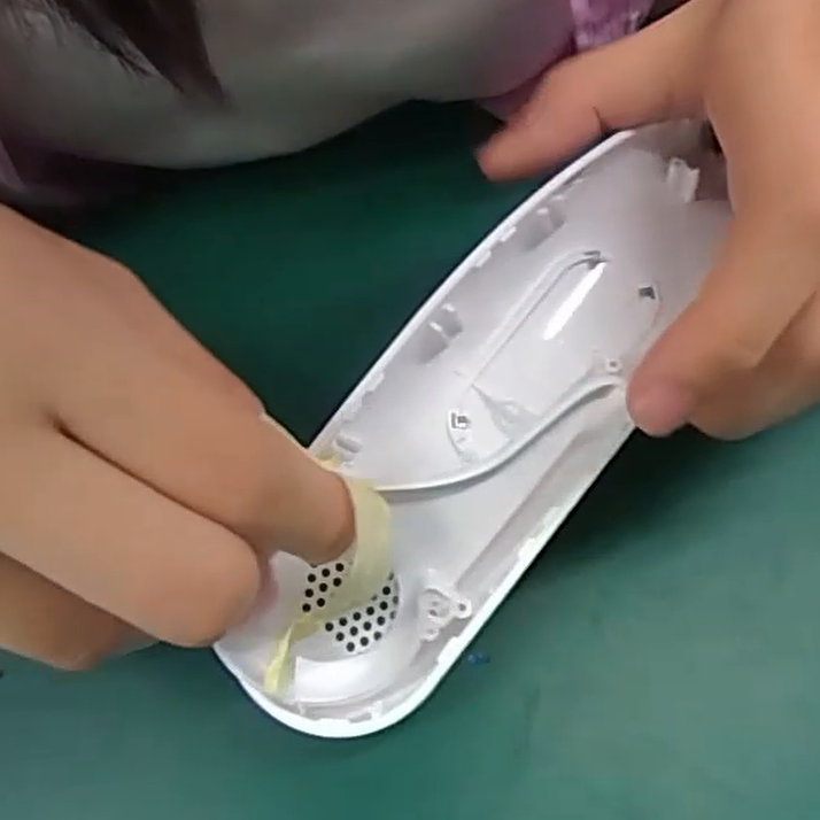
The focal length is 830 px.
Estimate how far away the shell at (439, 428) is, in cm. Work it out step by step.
Edges: (704, 128), (260, 709)
Actual size ≈ 16.2 cm
Size in pixels = √((704 − 260)² + (709 − 128)²) = 731 px
Depth = focal length × actual size ÷ size in pixels = 830 × 16.2 ÷ 731 = 18.4 cm
